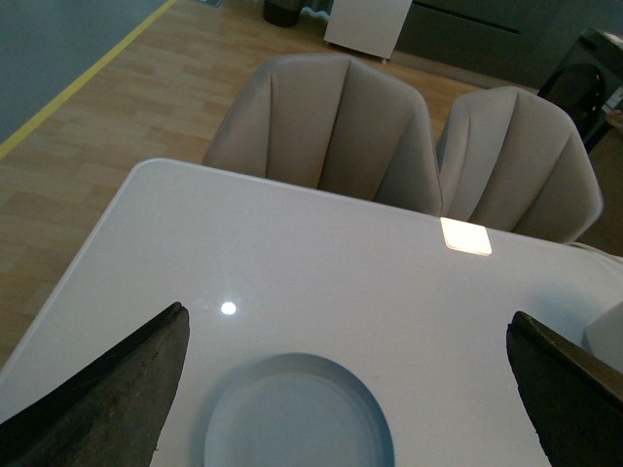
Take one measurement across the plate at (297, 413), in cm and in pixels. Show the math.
Real span: about 18.7 cm
Opposite edges: (213, 410), (380, 410)
Span in pixels = 380 - 213 = 167 px
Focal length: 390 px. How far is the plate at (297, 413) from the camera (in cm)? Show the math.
Distance = focal length * real span / span in pixels = 390 * 18.7 / 167 = 43.7 cm
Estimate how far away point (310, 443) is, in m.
0.413
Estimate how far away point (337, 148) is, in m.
0.782
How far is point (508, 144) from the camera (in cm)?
83.6
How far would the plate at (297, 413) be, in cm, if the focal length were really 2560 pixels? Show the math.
Distance = focal length * real span / span in pixels = 2560 * 18.7 / 167 = 286.7 cm
